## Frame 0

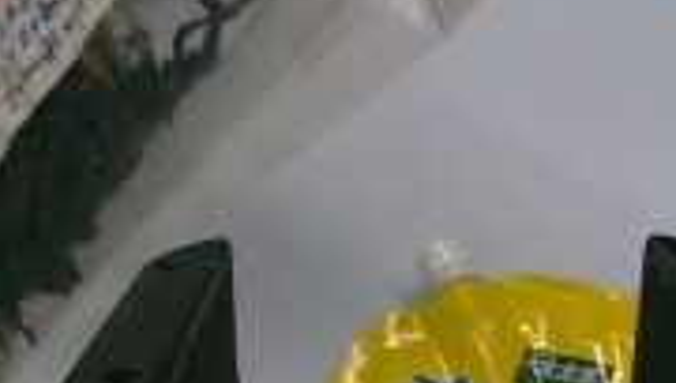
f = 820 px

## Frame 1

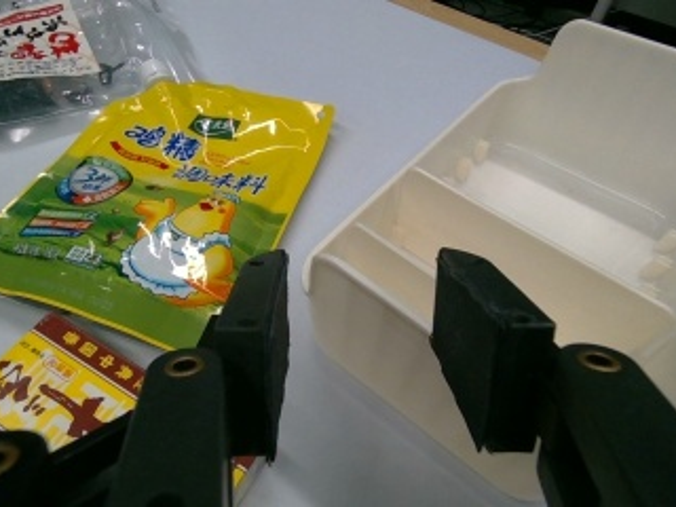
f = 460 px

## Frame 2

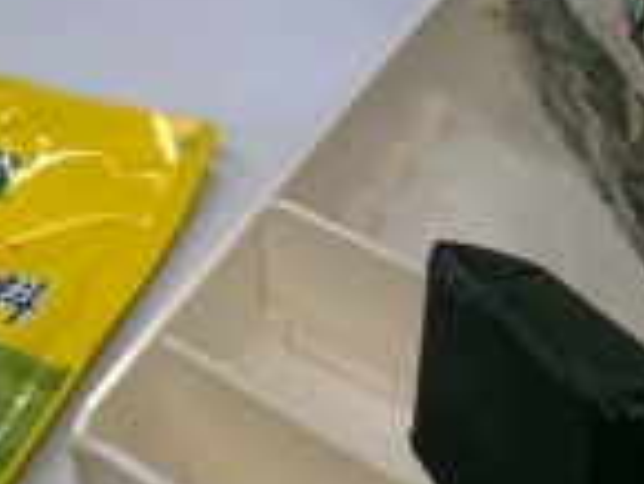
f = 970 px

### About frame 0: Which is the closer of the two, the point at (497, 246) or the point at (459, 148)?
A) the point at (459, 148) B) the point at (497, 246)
B

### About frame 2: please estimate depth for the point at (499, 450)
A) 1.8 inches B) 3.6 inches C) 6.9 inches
B

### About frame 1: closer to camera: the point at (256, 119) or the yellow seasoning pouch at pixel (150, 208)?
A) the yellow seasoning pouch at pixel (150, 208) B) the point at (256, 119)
A

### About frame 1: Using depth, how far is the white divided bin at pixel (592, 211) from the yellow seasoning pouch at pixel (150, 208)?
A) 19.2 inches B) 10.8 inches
B

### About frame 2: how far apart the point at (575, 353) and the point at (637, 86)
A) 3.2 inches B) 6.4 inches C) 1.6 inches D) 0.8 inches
B

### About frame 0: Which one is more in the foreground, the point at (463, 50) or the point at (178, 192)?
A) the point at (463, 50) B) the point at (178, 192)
B

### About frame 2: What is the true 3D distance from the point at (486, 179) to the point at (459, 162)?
0.4 inches.

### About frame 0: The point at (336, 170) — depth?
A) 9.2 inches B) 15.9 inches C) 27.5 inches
B

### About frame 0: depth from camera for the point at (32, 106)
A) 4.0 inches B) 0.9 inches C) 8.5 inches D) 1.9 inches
C

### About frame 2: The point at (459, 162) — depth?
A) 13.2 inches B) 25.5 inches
A

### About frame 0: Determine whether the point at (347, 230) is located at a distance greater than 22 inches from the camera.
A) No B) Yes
A

